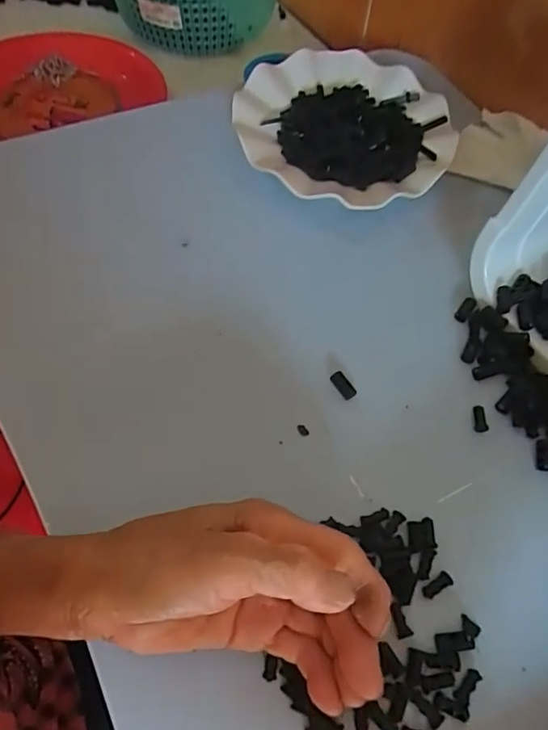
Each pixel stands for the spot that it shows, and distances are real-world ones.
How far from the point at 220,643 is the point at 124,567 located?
2.61 inches

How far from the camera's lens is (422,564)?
27.9 centimetres

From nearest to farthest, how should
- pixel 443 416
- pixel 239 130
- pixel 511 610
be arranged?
pixel 511 610 < pixel 443 416 < pixel 239 130

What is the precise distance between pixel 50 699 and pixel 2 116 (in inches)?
22.02

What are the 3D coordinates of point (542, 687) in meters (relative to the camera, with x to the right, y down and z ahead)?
(0.133, 0.160, 0.255)

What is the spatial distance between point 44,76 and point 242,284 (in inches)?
13.99

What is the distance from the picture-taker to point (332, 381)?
0.331 metres

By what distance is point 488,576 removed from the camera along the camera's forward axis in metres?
0.280

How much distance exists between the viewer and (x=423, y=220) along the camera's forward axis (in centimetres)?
39.2

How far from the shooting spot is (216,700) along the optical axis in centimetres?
24.9

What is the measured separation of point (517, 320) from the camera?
346mm

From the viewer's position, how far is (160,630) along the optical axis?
0.734 ft

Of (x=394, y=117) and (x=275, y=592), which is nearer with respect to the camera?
(x=275, y=592)

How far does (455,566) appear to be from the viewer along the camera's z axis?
0.919 ft

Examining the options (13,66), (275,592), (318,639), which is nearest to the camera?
(275,592)

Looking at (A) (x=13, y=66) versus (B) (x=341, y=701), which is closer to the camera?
(B) (x=341, y=701)

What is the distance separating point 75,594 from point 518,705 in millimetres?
216

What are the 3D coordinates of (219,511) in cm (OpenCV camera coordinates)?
(-2.4, 6.6, 23.1)

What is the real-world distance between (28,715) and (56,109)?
0.560 m

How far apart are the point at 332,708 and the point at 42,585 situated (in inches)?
5.29

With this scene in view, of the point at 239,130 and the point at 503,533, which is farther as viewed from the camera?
the point at 239,130

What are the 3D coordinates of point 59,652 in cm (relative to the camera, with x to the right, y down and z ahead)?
(-15.7, 21.1, 37.6)

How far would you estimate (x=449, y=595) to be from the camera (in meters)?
0.272
